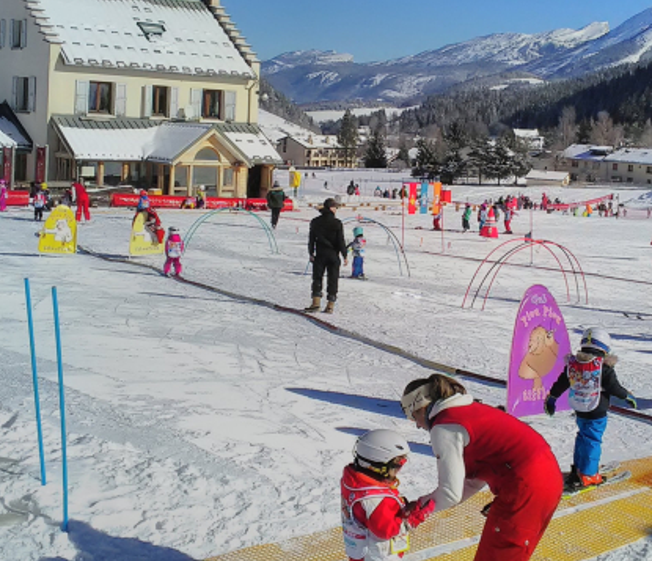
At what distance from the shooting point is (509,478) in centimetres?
488

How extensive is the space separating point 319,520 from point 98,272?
12875mm

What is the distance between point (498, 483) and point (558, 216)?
2106 inches

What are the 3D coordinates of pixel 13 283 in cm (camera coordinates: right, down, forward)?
(-557, 3, 1711)

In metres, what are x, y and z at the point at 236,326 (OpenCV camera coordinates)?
(-1.35, 0.68, 14.33)

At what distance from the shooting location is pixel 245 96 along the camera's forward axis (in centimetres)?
4673

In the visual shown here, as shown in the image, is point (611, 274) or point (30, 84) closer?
point (611, 274)

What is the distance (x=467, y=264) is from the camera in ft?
81.3

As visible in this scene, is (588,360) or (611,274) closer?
(588,360)

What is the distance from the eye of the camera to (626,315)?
18.0m

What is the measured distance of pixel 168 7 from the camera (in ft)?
156

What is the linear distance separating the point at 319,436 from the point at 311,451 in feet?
1.57

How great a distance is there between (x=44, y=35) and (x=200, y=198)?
10611 mm

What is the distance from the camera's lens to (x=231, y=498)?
749cm

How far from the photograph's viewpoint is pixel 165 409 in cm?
969

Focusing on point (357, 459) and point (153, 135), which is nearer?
point (357, 459)

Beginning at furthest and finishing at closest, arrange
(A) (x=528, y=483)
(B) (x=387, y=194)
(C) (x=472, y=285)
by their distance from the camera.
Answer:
(B) (x=387, y=194)
(C) (x=472, y=285)
(A) (x=528, y=483)

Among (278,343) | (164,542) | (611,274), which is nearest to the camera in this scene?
(164,542)

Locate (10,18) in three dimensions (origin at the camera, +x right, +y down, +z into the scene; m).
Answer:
(-14.90, -12.45, 44.35)

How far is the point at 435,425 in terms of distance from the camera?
4.90 metres

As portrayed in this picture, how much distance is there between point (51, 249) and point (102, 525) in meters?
15.1

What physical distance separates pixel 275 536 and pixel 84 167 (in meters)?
36.4

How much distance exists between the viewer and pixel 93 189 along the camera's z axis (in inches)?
1606
